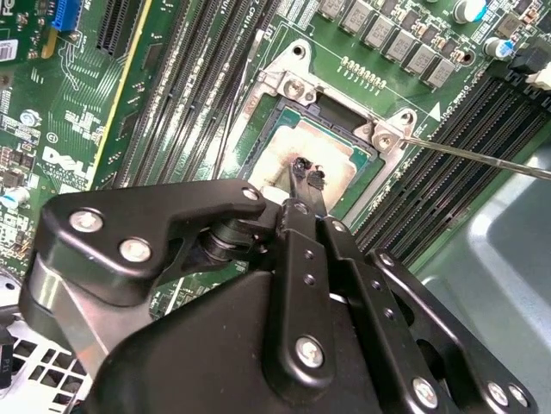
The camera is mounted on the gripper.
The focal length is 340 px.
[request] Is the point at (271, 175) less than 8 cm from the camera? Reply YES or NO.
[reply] NO
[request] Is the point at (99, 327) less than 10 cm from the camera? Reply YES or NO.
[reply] YES
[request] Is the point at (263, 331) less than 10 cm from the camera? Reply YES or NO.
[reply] YES
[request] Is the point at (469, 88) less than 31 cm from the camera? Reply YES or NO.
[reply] YES
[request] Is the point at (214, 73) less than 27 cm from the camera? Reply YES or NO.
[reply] YES
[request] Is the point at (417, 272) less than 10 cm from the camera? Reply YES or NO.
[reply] NO
